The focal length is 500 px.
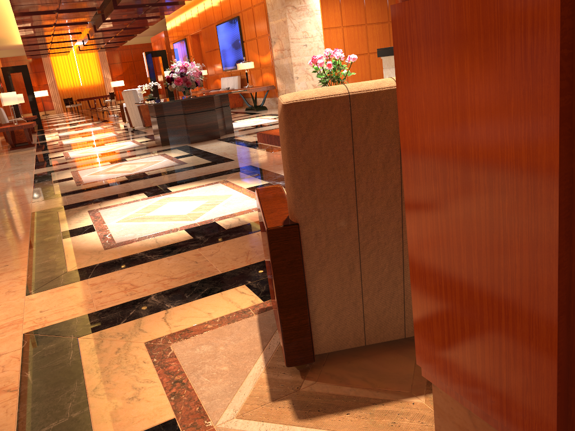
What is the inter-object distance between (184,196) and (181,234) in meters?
1.16

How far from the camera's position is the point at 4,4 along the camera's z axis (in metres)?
16.4

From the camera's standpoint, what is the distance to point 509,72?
71cm

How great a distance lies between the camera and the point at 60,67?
31.7 metres

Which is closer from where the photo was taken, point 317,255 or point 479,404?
point 479,404

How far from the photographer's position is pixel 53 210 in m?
4.75

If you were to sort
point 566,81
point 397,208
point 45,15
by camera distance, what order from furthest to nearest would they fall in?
1. point 45,15
2. point 397,208
3. point 566,81

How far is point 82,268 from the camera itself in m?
3.07

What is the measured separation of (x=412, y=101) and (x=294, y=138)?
57cm

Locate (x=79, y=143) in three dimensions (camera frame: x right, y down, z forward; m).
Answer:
(-4.53, -1.14, 10.84)

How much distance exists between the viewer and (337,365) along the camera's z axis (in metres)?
1.76

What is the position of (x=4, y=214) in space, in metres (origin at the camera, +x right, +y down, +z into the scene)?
(-2.77, 0.19, 4.86)

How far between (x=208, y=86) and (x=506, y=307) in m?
19.4

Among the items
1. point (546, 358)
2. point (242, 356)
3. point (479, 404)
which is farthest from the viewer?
point (242, 356)

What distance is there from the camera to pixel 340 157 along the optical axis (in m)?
1.48

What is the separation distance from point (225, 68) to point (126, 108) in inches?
178

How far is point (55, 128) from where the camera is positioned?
17202mm

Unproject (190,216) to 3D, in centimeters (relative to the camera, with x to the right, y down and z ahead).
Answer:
(-77, 16, 392)

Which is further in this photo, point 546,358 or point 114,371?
point 114,371

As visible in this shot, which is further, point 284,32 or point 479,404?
point 284,32

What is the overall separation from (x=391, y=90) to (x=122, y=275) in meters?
2.05

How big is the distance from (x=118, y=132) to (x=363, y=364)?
11664mm

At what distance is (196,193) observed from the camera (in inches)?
183
